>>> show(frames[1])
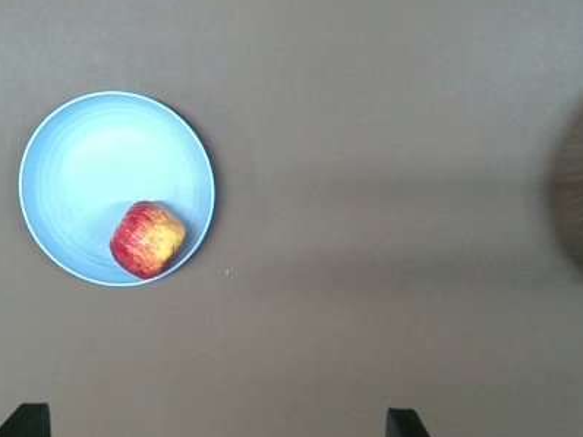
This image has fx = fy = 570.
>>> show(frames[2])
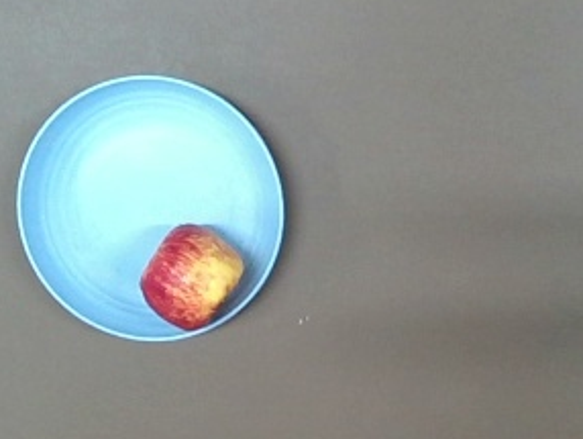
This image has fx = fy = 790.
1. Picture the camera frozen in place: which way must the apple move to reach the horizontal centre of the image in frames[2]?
right
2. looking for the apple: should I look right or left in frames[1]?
left
